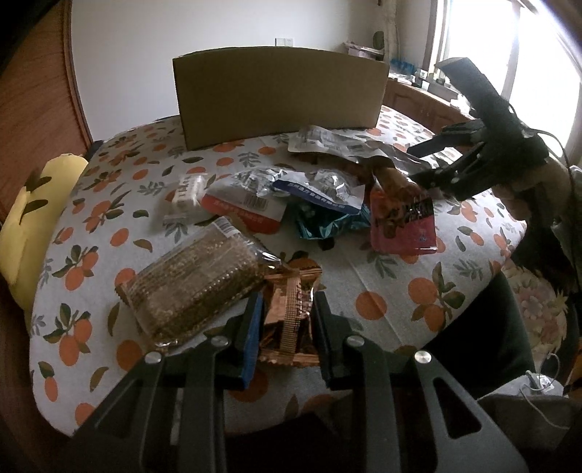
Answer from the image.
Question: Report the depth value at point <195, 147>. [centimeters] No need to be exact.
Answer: 25 centimeters

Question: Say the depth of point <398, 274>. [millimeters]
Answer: 147 millimeters

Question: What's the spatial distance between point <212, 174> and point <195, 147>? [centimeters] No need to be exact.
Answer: 7 centimeters

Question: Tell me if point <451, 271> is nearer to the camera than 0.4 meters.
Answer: Yes

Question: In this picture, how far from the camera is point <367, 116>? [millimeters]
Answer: 308 millimeters

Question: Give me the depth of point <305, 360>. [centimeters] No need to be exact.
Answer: 9 centimeters

